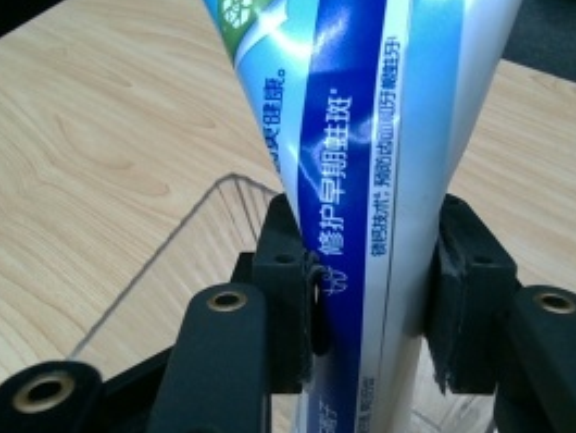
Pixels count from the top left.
- I need to know: is the tube at <377, 114> over 3 centimeters from the camera?
A) No
B) Yes
- B)
- Which is nearer to us in this shot, the spot at pixel <81, 375> or the spot at pixel <416, 301>?
A) the spot at pixel <81, 375>
B) the spot at pixel <416, 301>
- A)
- what is distance of the spot at pixel <81, 131> to the camera
A) 91.0 centimeters
B) 58.3 centimeters
C) 37.4 centimeters
D) 141.8 centimeters
- C)
- Is the spot at pixel <174, 46> or the spot at pixel <511, 331> the nearer one?
A) the spot at pixel <174, 46>
B) the spot at pixel <511, 331>
- B)
- What distance separates the spot at pixel <561, 351> from the camera?
A) 10.2 centimeters
B) 5.9 centimeters
- B)
- Is the camera more than 19 centimeters away from the spot at pixel <348, 146>?
A) No
B) Yes
- A)
